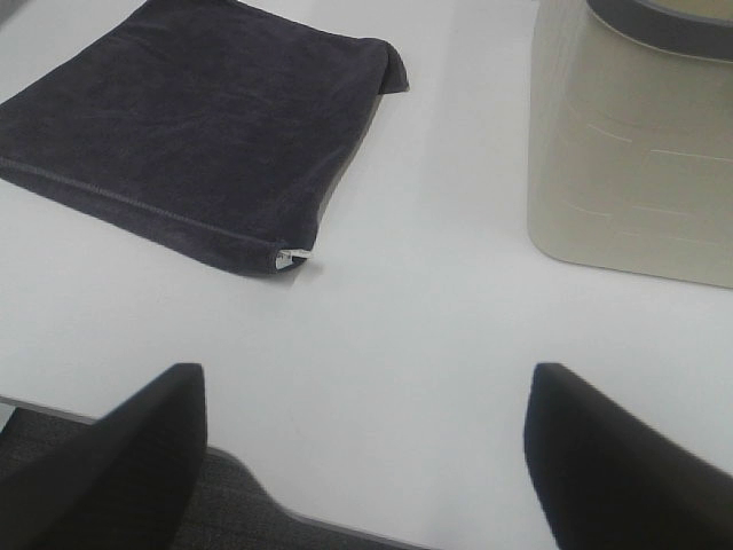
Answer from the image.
The small white tag at x=291, y=257 appears at a camera distance of 42.3 centimeters.
Judging by eye, the spot at x=12, y=61 is 57.2 centimeters from the camera.
The camera sees the spot at x=255, y=234 at a depth of 44.1 centimeters.
Seen from the camera, the spot at x=535, y=42 lies at a depth of 57.2 centimeters.
